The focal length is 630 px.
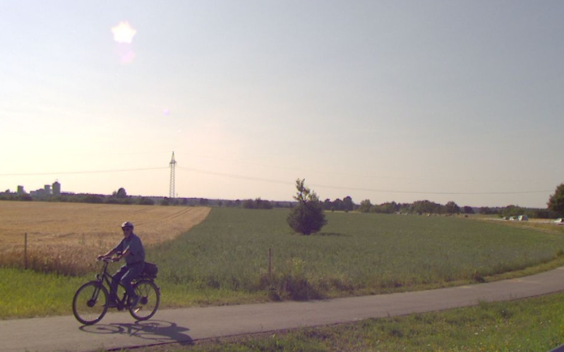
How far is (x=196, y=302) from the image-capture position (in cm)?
1398

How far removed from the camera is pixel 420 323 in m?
12.8

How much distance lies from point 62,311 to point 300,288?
7038 mm

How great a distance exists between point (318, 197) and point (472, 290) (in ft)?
183

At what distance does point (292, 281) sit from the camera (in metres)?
16.9

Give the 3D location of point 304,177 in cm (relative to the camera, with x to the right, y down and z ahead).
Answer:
(260, 26, 7667)

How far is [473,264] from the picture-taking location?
2976 cm

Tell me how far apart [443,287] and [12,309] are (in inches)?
619

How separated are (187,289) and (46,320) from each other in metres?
6.22

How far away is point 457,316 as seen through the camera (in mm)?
13985

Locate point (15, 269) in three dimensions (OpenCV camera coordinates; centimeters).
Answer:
(-795, 269, 1807)

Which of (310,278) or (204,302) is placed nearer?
(204,302)

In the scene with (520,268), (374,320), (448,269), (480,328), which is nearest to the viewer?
(374,320)

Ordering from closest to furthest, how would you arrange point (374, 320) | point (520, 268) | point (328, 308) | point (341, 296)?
point (374, 320), point (328, 308), point (341, 296), point (520, 268)

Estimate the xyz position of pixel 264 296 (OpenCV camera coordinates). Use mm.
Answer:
(-433, 2933, 15642)

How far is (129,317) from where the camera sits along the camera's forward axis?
11.1 meters

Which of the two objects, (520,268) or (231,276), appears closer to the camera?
(231,276)

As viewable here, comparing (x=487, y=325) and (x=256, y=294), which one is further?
(x=256, y=294)

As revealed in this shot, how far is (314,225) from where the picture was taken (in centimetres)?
7571

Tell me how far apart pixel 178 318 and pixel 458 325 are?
19.7ft

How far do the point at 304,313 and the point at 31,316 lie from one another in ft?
17.9

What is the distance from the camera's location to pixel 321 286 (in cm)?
1831

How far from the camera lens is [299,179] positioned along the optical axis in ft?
252
